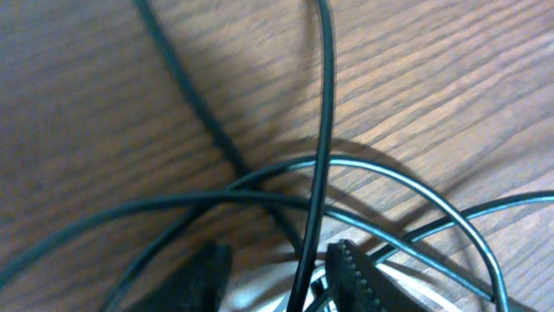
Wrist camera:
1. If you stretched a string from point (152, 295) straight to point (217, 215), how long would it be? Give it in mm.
46 mm
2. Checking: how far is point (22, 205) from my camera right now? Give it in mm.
92 mm
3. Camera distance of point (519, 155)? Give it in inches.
5.4 in
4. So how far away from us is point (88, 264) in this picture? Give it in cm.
9.6 cm
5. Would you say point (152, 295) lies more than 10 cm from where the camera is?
nope
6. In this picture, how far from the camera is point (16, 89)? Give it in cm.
9.2 cm
